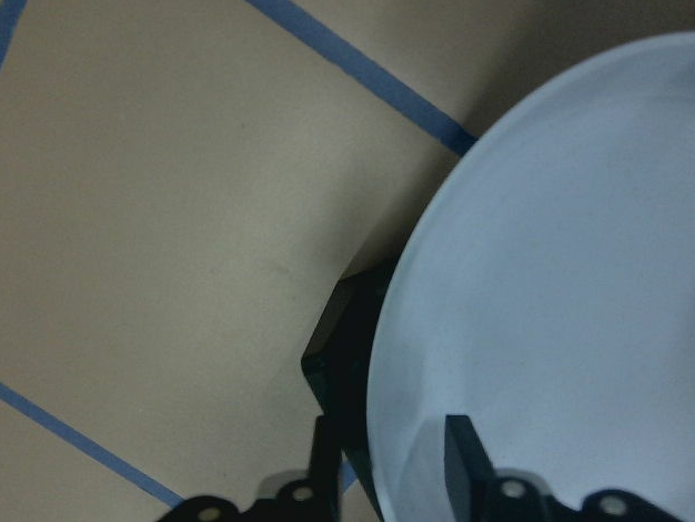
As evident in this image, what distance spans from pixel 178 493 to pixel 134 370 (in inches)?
2.85

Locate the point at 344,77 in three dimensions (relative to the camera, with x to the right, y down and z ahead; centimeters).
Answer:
(-0.1, -7.1, 19.9)

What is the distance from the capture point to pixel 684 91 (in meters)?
0.148

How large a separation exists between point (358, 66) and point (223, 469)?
0.202 metres

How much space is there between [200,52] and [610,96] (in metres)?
0.148

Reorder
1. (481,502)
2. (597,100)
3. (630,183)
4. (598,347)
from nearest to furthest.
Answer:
(481,502) < (597,100) < (630,183) < (598,347)

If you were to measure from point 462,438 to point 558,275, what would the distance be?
7.0cm

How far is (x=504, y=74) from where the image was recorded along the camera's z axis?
0.191 meters

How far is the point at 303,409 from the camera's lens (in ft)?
0.802

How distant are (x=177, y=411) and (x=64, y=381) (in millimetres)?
58

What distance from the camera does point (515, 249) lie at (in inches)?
6.64

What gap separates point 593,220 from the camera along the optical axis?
0.554ft

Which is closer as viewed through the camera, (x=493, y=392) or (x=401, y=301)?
(x=401, y=301)

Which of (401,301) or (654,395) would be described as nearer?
(401,301)

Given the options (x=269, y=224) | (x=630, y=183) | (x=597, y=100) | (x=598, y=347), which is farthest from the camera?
(x=269, y=224)

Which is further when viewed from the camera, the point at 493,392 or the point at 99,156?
the point at 99,156

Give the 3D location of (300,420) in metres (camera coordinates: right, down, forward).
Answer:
(-0.023, 0.076, 0.246)

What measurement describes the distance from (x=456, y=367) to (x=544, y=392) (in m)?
0.040

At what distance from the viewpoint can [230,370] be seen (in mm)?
243

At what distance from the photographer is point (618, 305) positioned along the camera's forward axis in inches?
7.20

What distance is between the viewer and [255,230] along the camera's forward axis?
22.1 cm

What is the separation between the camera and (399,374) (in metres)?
0.158

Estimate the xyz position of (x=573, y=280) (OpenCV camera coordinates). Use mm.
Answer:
(78, 7, 177)
